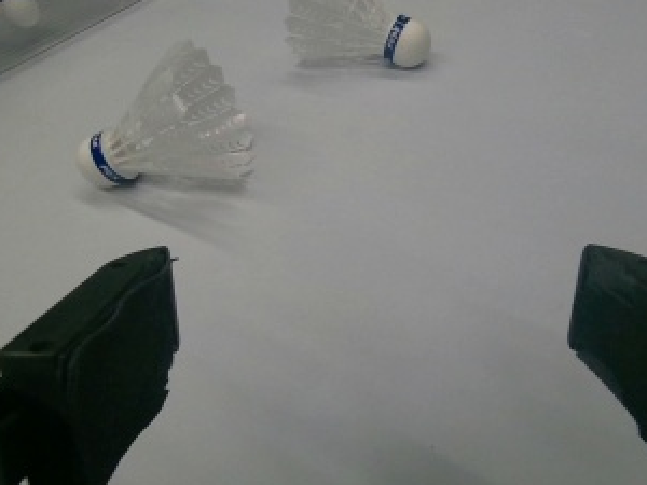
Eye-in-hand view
- Would you say the point at x=471, y=350 sits under 31 cm away from the camera? Yes or no?
= yes
- What's the range from the camera to the point at x=309, y=440 in cm?
= 14
- How far is the point at x=380, y=104 from me, looking through this camera in cm?
= 26
- Which has the lower depth value, the point at x=413, y=412 or the point at x=74, y=231?
= point at x=413, y=412
